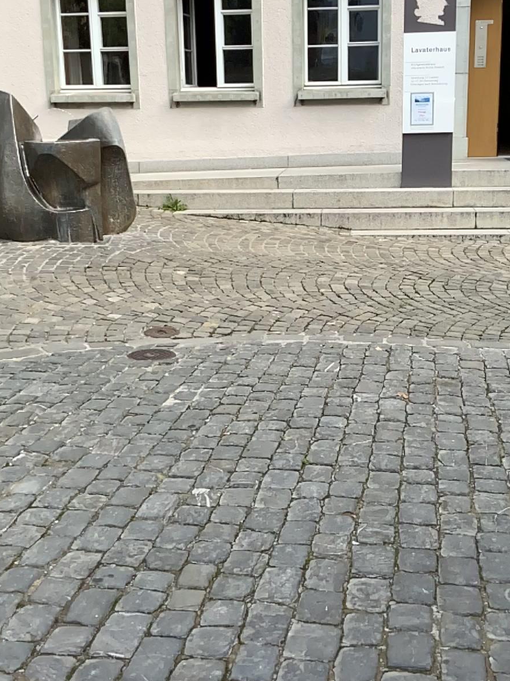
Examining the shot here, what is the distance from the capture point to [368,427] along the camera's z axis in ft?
12.6

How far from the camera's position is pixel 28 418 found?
395 cm

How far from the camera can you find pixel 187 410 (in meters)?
4.06

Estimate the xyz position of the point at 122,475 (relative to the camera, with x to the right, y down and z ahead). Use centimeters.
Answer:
(-48, 49, 335)

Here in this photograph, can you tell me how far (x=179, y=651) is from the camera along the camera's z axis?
229cm

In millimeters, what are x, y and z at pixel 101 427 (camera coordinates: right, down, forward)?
(-639, 362, 3842)

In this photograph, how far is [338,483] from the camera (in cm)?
326

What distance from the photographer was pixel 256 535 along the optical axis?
288 cm

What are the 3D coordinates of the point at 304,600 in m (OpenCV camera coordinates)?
(0.13, 0.71, 2.52)

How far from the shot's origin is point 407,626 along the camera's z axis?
2.40 metres

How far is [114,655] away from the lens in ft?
7.48

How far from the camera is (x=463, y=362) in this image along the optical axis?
473cm
